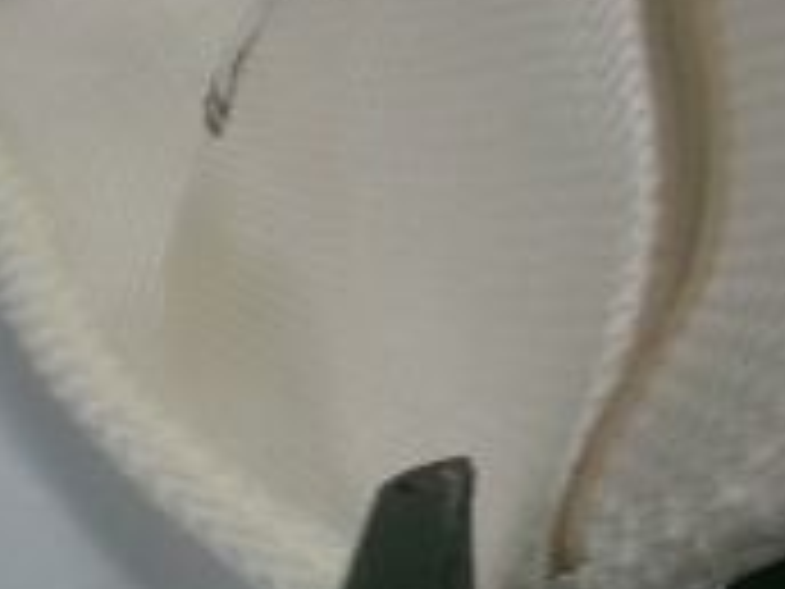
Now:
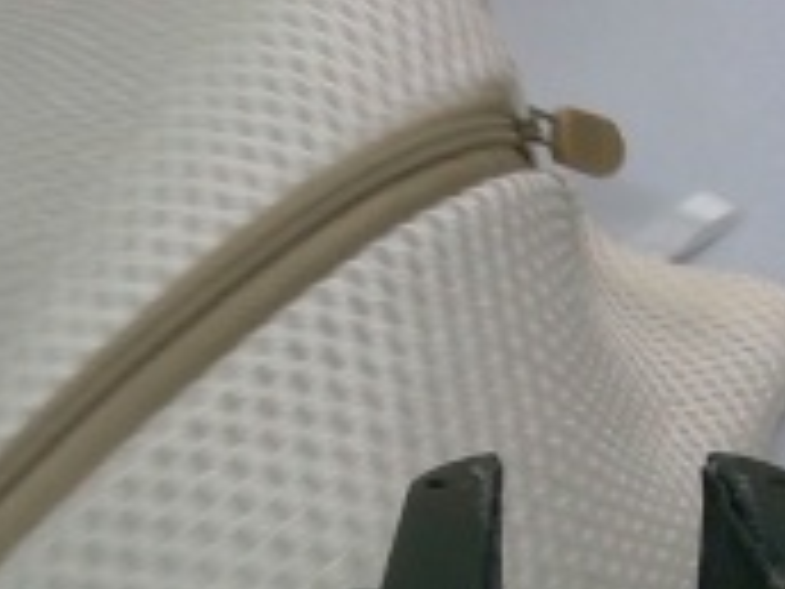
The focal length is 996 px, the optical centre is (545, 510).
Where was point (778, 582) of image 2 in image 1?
on the gripper
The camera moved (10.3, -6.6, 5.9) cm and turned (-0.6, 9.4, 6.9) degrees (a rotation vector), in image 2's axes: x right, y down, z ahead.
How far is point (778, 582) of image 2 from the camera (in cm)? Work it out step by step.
Match in image 1: it moves with the camera, so can't triangulate
Estimated depth ~ 8.0 cm
